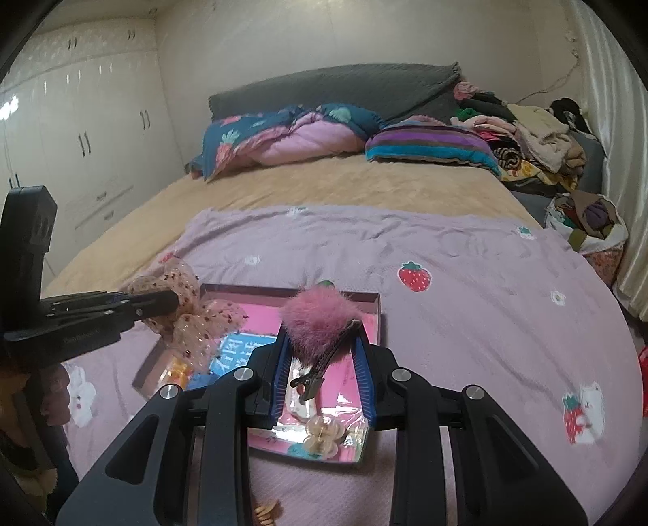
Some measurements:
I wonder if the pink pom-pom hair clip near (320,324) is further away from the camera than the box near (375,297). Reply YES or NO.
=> NO
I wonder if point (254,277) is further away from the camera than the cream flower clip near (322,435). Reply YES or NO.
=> YES
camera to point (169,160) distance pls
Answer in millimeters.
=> 2254
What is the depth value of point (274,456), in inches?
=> 7.7
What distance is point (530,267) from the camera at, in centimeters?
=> 35.2
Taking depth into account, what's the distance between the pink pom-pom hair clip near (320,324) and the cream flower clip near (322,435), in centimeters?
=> 16.9
